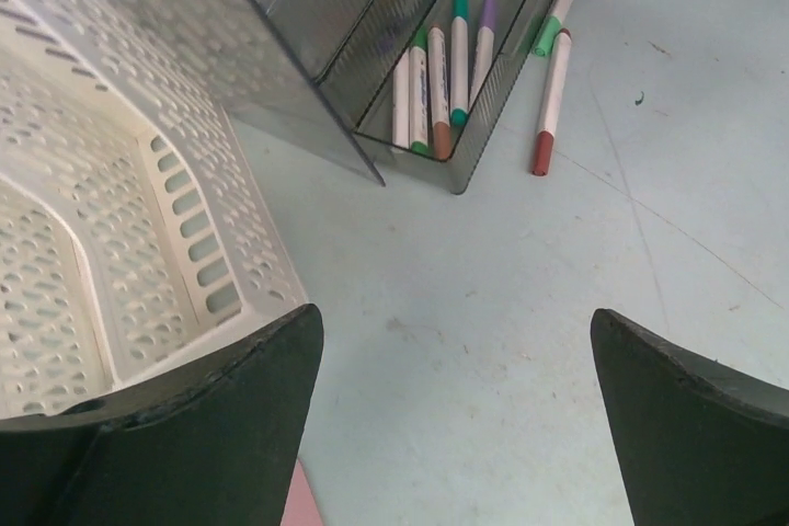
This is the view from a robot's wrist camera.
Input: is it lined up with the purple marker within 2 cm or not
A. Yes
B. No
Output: B
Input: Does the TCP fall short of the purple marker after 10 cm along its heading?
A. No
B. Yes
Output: B
